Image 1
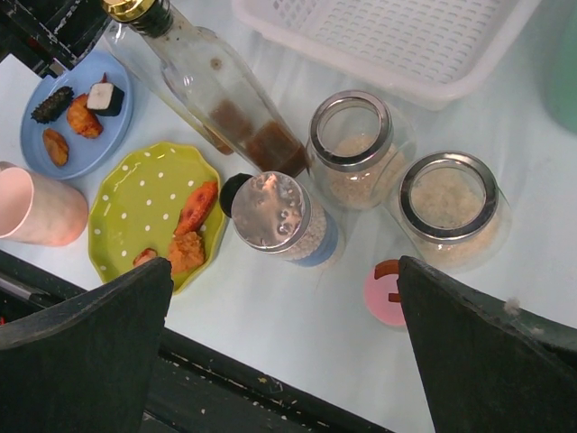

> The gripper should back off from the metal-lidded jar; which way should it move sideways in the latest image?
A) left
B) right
A) left
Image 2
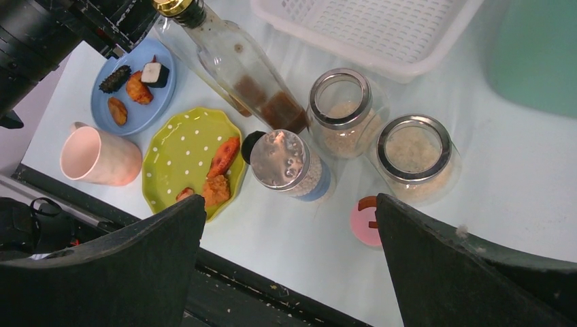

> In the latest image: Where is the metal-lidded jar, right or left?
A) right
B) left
A) right
